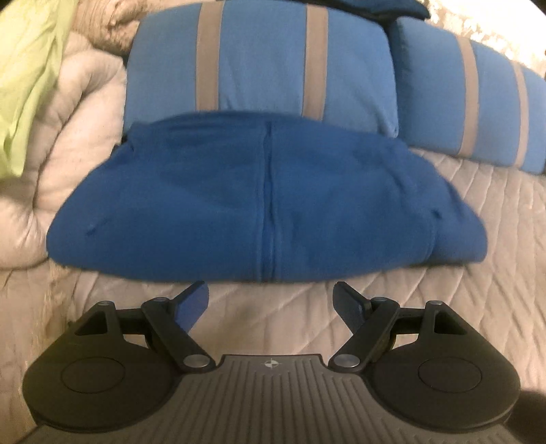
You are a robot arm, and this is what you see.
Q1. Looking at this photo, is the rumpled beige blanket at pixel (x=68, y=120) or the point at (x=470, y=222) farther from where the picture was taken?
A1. the rumpled beige blanket at pixel (x=68, y=120)

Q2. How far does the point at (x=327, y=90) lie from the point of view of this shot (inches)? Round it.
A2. 16 in

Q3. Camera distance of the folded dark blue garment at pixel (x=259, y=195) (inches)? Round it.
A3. 10 in

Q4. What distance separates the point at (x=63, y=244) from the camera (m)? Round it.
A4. 0.21 m

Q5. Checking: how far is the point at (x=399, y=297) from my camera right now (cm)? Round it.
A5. 21 cm

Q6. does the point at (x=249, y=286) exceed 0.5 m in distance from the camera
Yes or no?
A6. no

